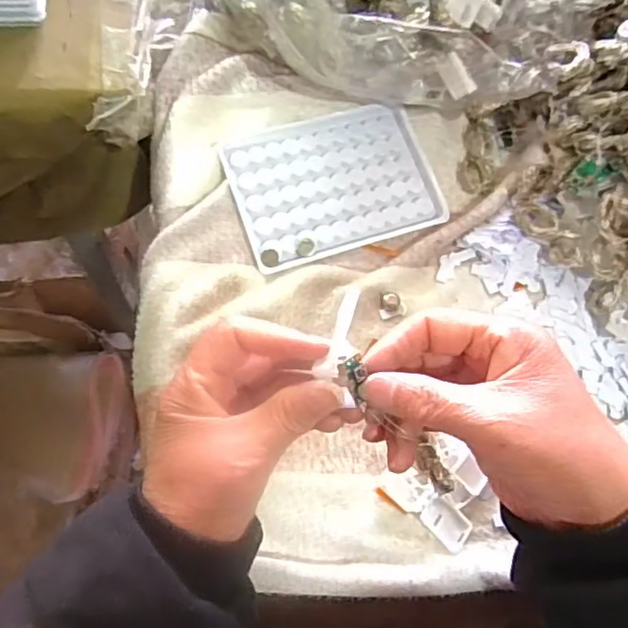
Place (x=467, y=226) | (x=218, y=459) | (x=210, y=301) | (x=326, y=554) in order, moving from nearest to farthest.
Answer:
(x=218, y=459)
(x=326, y=554)
(x=210, y=301)
(x=467, y=226)

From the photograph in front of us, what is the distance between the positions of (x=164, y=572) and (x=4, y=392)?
0.85 meters

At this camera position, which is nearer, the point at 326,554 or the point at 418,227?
the point at 326,554

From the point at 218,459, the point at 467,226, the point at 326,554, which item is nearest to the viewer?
the point at 218,459

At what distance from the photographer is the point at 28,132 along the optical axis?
373 millimetres

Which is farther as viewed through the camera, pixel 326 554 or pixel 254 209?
pixel 254 209

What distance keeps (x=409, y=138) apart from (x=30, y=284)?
0.62m

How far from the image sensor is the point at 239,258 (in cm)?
36.7

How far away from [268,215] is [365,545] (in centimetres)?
20.4

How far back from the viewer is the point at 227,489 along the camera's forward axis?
23.3 cm

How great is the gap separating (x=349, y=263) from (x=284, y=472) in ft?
0.43

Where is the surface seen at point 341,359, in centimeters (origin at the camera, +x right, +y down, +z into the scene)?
(1.0, 2.0, 24.5)

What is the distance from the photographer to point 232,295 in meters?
0.36

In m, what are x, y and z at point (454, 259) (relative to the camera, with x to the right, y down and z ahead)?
(0.088, -0.034, 0.389)

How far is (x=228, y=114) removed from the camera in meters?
0.40

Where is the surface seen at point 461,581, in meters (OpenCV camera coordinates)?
(0.077, 0.143, 0.313)

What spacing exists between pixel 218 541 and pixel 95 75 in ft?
0.93

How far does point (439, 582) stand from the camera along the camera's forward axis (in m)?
0.31

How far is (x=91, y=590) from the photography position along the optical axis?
21.6 cm

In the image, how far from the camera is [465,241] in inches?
15.23

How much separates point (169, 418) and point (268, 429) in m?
0.04

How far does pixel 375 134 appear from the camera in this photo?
40.7cm

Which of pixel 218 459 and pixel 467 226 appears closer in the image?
pixel 218 459
